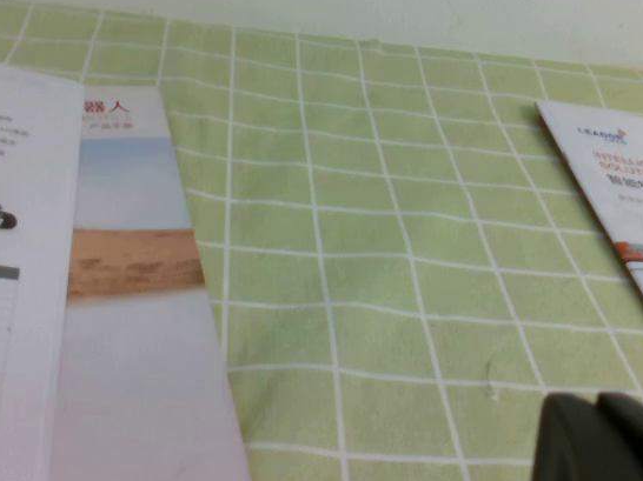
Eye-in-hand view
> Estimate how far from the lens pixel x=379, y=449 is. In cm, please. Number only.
29.1
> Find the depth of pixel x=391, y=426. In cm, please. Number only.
30.2
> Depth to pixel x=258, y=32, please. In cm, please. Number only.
58.5
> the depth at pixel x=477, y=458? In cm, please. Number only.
29.9
